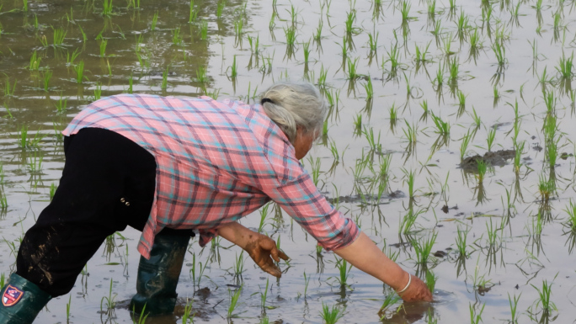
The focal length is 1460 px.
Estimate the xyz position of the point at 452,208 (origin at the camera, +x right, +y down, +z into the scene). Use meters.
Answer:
(0.81, 0.23, 7.19)

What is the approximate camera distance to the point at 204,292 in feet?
19.3

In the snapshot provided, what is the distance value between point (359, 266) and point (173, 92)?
5047 mm

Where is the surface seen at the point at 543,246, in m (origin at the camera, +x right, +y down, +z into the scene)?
(1.14, 0.38, 6.53)

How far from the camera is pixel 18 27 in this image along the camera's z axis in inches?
466

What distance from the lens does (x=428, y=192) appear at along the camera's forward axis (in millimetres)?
7449

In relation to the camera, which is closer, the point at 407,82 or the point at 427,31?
the point at 407,82

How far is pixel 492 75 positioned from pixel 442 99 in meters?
0.89

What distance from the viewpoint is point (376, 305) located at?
5801mm

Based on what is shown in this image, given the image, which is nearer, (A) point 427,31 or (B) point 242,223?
(B) point 242,223

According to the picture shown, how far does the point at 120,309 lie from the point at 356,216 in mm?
1670

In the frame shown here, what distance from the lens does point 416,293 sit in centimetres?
508

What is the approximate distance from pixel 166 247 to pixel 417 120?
403cm

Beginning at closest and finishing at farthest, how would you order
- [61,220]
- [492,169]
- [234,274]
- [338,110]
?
[61,220] → [234,274] → [492,169] → [338,110]

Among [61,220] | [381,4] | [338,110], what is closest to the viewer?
[61,220]

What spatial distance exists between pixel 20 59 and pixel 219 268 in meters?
4.70

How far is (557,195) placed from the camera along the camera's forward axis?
733 cm

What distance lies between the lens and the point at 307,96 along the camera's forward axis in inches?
176

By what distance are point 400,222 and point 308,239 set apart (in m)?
0.48

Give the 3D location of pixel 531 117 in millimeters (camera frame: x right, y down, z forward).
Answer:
(1506, -276, 9037)

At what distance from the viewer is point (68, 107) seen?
29.8ft

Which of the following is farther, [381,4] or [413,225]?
[381,4]

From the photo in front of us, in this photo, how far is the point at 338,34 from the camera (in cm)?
1213
